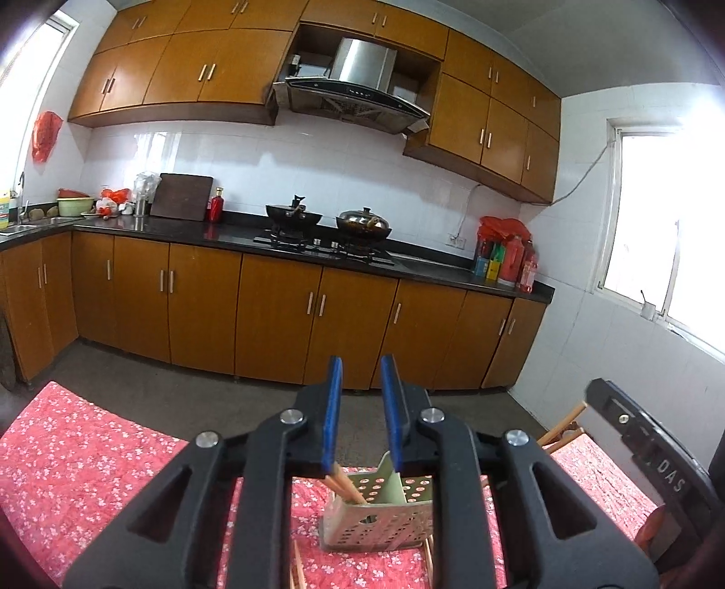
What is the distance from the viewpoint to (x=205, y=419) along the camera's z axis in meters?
1.00

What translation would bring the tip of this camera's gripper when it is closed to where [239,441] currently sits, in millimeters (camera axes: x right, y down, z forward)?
(-36, 9, -61)

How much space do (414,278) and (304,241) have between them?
578mm

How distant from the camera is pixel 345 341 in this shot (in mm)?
1359

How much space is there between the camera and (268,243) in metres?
1.24

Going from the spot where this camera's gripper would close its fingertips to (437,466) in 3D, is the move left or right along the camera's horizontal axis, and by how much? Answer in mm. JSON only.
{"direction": "right", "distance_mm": 20}

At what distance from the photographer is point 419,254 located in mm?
1868

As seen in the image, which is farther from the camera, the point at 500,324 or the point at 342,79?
the point at 500,324

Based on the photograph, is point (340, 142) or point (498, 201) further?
point (498, 201)

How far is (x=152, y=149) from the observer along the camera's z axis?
1.28 m

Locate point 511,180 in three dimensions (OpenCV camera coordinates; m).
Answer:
(0.964, -0.741, 1.488)

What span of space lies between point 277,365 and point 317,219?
76.7 centimetres

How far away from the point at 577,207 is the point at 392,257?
52.81 inches

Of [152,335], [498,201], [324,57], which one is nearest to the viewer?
[152,335]

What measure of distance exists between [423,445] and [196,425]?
1255mm

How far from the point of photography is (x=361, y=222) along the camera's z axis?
138.7 cm

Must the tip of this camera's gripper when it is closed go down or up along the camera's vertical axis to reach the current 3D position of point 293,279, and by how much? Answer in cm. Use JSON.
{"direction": "up", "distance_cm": 10.7}

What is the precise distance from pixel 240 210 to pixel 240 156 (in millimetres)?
349

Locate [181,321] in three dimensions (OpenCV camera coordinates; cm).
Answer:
(-87.5, 12.5, 114.4)

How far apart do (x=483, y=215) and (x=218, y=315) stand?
6.146ft

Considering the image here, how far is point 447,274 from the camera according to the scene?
1.53 meters

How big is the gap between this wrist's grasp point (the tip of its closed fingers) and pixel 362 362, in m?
1.33

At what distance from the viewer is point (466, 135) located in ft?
4.41

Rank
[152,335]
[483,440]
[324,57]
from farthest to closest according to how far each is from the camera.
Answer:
1. [324,57]
2. [152,335]
3. [483,440]

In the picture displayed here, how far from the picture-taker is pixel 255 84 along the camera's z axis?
1037 millimetres

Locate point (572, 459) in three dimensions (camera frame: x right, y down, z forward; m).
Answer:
(0.460, 0.357, 0.393)

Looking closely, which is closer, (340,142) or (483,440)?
(483,440)
